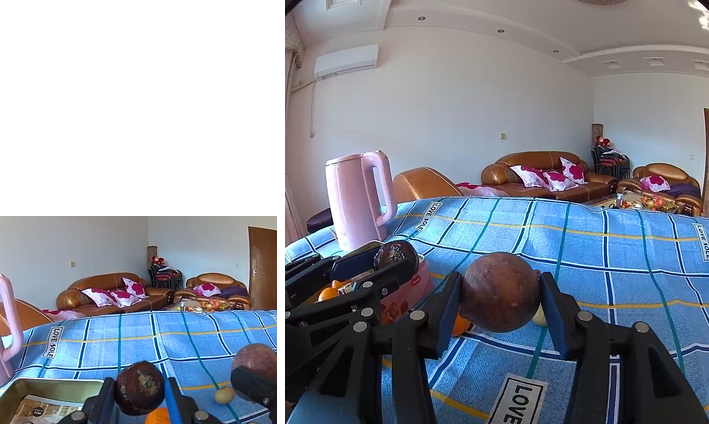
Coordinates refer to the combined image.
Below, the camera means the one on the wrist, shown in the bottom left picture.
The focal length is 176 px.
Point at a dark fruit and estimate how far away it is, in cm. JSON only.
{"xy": [140, 392], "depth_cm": 11.2}
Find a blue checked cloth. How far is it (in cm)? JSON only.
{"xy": [139, 336], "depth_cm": 38.6}
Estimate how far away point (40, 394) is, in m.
0.23
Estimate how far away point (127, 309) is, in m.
2.35
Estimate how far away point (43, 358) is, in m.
0.33
